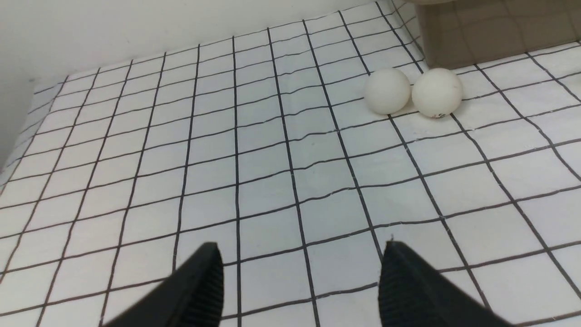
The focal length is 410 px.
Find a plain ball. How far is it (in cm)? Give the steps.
Position in the image: (388, 89)
Opposite edges: (365, 91), (411, 91)
Span in the image = 411 − 365 = 46 px
Actual span ≈ 3.9 cm
Depth = focal length × actual span / span in the image = 410 × 3.9 / 46 = 34.8 cm
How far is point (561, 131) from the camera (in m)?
0.315
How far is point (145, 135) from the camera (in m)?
0.431
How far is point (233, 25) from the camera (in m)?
0.550
